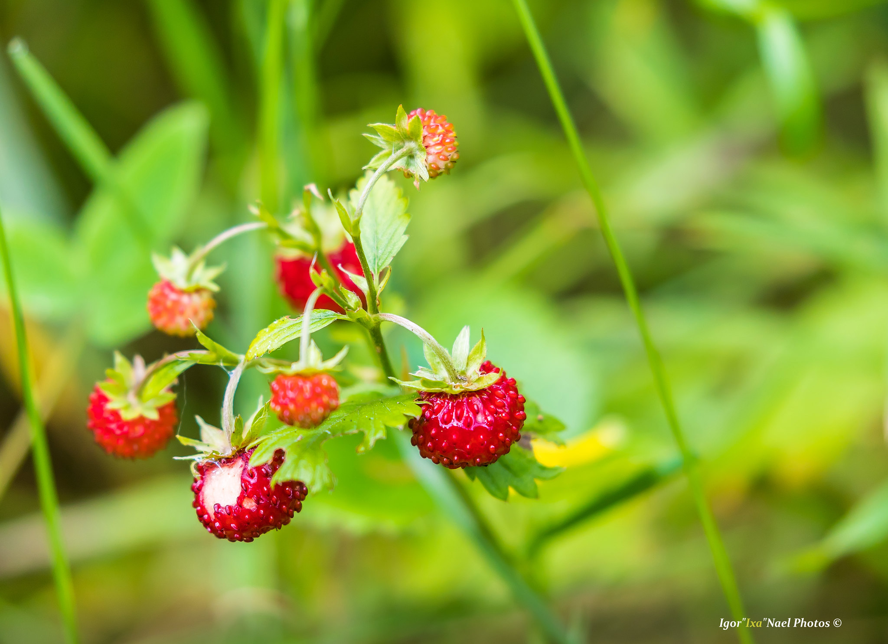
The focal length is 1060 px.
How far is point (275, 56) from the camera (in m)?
0.159
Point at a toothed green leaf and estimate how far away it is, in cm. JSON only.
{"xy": [381, 222], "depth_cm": 11.6}
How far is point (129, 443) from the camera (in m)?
0.119
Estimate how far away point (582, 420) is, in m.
0.169
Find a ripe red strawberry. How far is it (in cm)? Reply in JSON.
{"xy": [243, 497], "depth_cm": 10.7}
